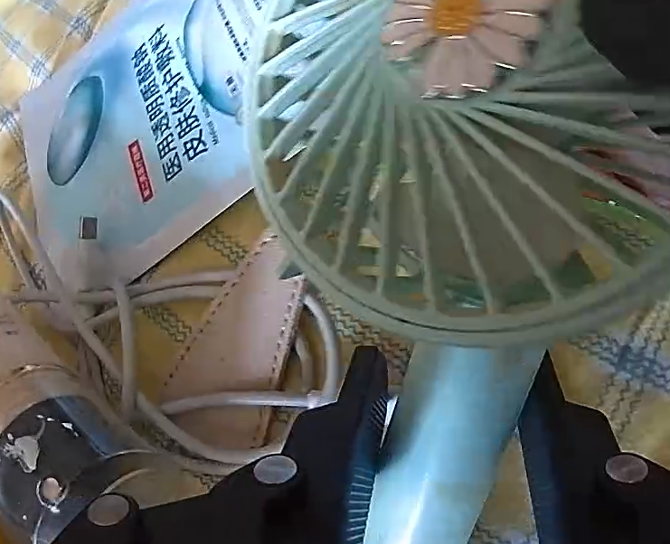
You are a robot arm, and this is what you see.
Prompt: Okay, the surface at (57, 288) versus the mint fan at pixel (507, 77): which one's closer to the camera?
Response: the mint fan at pixel (507, 77)

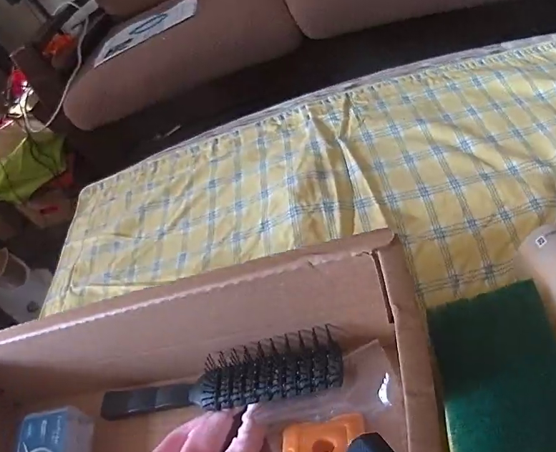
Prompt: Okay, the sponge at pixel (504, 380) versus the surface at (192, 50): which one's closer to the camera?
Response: the sponge at pixel (504, 380)

